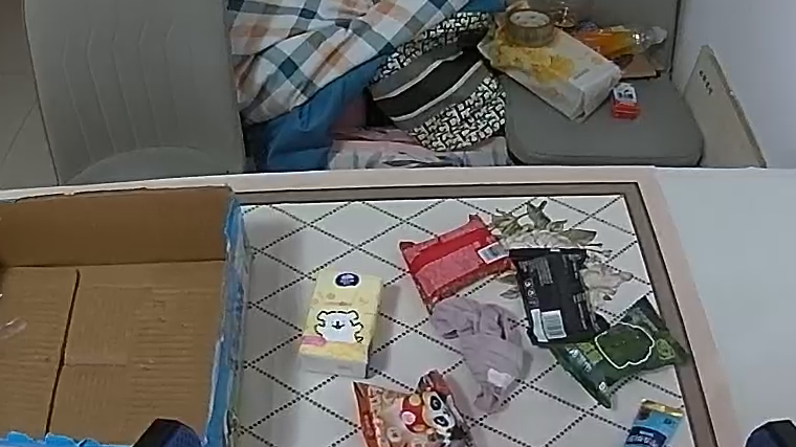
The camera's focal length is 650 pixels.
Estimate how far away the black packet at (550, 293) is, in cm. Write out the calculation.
Actual size ≈ 6.7 cm
Endpoints: (522, 301), (586, 285)
Apparent size = sqrt((586 - 522)^2 + (301 - 285)^2) = 66 px
Depth = focal length * actual size / apparent size = 650 * 6.7 / 66 = 66.0 cm
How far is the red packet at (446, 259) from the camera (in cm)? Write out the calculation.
Actual size ≈ 9.5 cm
Endpoints: (410, 277), (495, 237)
Apparent size = sqrt((495 - 410)^2 + (277 - 237)^2) = 94 px
Depth = focal length * actual size / apparent size = 650 * 9.5 / 94 = 65.7 cm
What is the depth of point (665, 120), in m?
1.262
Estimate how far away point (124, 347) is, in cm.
55.7
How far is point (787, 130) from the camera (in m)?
0.958
